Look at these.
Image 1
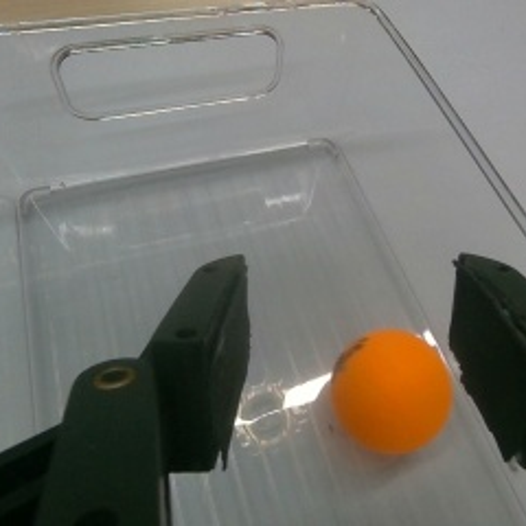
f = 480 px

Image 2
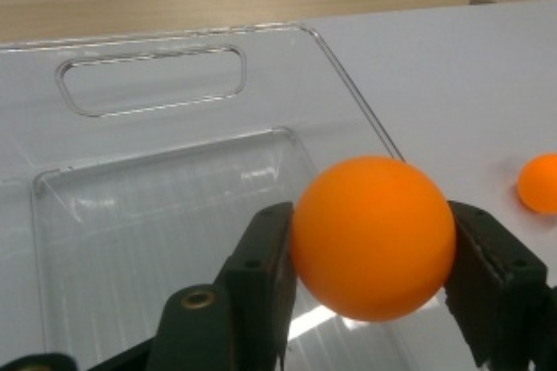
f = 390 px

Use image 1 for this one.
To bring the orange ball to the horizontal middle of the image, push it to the left.
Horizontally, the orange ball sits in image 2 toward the right.
